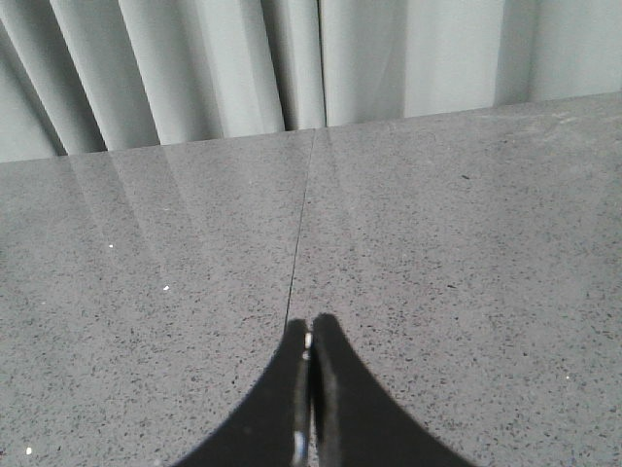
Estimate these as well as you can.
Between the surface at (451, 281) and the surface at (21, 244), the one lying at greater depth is the surface at (21, 244).
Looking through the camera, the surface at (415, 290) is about 14.1 inches away.
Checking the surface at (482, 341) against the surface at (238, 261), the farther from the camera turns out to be the surface at (238, 261).
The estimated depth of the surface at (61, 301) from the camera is 16.2 inches.
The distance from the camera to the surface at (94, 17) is 25.5 inches.
